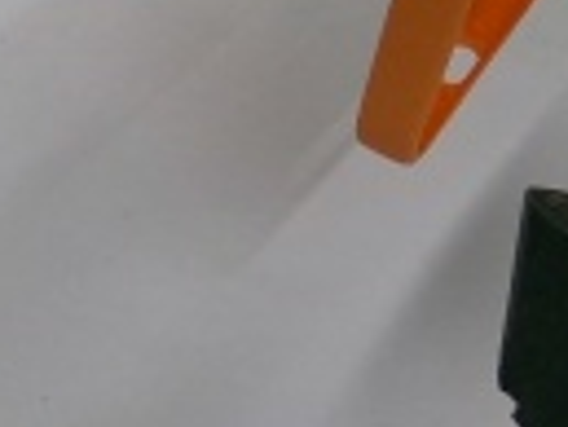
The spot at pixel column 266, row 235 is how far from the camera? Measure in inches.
9.4
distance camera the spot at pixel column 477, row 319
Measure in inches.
9.3
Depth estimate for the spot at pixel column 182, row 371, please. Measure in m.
0.217
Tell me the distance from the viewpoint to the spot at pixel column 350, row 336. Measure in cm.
22.9
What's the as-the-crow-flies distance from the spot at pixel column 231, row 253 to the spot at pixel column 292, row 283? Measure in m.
0.017
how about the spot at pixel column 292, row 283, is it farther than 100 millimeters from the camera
Yes.
